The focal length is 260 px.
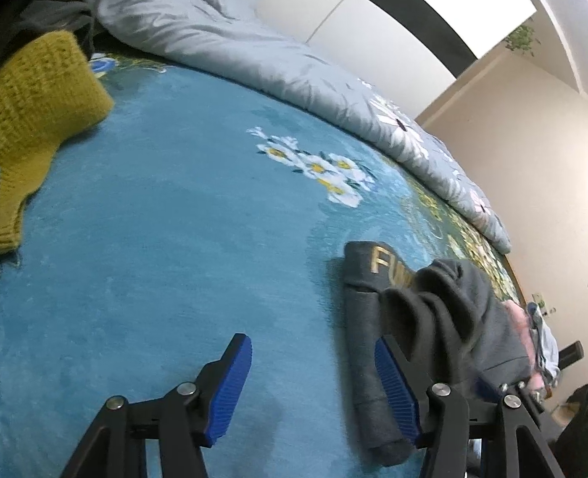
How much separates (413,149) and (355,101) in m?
0.189

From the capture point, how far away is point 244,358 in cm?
10.1

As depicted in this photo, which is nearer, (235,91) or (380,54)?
(235,91)

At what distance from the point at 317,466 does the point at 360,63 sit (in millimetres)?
1891

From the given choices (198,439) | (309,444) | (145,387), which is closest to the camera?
(198,439)

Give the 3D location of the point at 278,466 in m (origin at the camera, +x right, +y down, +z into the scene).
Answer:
(-0.012, 0.138, 0.112)

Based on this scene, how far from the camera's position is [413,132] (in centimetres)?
62.9

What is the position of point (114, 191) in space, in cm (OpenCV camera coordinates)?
(-15.0, -4.4, 17.5)

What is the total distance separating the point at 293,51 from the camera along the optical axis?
0.556 meters

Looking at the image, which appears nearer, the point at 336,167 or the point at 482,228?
the point at 336,167

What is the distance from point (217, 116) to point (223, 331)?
290mm

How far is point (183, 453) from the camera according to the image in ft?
0.142

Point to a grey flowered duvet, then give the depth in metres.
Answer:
(285, 71), 0.440 metres

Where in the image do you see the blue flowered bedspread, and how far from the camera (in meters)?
(158, 226), 0.181 meters

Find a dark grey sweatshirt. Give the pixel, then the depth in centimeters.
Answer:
(428, 311), 18.3 centimeters

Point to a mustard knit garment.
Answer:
[32,113]

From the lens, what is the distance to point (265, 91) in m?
0.446

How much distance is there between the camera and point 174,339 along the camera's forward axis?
138mm

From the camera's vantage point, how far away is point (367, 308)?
201 mm

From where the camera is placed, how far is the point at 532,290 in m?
1.391

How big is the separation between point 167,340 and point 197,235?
0.287 feet
